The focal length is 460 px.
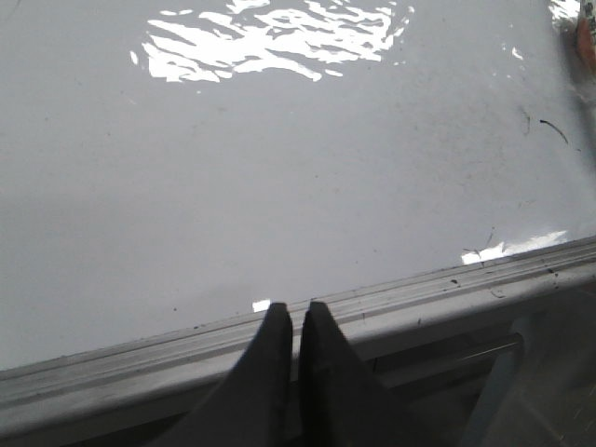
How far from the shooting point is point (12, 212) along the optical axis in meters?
0.155

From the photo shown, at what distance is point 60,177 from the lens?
16.0 cm

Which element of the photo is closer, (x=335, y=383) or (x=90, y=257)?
(x=335, y=383)

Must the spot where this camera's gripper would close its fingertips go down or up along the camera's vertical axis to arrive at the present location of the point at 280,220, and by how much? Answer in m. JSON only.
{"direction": "up", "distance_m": 0.027}

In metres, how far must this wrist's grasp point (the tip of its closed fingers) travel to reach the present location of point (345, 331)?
0.063

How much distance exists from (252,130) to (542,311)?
0.476 ft

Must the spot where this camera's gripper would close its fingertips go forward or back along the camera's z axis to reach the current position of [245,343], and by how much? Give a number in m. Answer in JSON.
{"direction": "forward", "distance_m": 0.050}

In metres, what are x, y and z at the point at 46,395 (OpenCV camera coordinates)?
(-0.078, 0.058, 0.142)

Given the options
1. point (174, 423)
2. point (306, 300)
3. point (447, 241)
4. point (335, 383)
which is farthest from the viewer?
point (447, 241)

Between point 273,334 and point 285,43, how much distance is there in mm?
134

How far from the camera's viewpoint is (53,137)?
162 millimetres

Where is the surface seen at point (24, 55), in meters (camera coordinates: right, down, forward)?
(-0.096, -0.052, 0.163)

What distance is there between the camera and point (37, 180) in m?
0.158

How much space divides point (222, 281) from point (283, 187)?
4.3 centimetres

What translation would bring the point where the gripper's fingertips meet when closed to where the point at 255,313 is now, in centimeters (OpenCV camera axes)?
(-1.6, 0.7, 5.5)

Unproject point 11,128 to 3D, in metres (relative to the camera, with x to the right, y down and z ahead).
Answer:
(-0.098, -0.026, 0.159)

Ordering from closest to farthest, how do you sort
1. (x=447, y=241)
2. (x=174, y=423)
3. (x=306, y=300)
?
1. (x=174, y=423)
2. (x=306, y=300)
3. (x=447, y=241)

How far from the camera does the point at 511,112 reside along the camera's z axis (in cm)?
21.5

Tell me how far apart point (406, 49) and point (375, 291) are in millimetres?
107

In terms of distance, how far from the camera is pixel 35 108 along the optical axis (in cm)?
16.1

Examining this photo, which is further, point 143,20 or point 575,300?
point 575,300

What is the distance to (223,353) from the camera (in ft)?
0.542

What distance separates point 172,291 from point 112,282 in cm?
2.0

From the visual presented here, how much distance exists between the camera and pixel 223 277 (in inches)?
6.69

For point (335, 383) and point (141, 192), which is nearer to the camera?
point (335, 383)

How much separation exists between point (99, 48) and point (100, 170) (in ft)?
0.149

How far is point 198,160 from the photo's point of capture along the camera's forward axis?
0.570 ft
